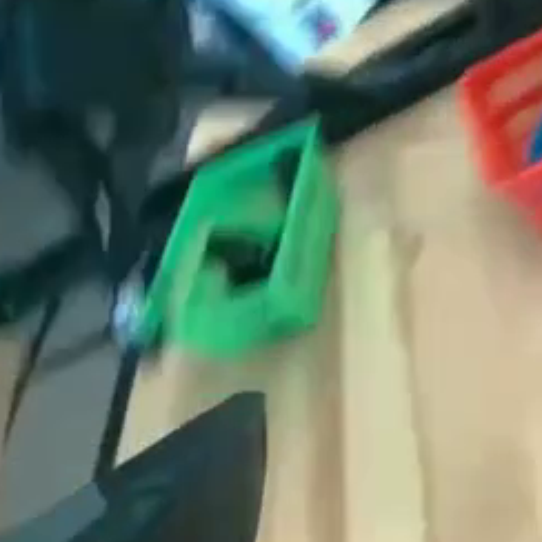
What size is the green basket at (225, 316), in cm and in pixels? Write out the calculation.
Real span ≈ 16.1 cm
Edge pixels: (225, 356), (266, 135)
Span in the image = √((266 − 225)² + (356 − 135)²) = 225 px
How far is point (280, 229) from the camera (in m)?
0.50
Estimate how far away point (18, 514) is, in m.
2.07
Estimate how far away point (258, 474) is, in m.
0.10
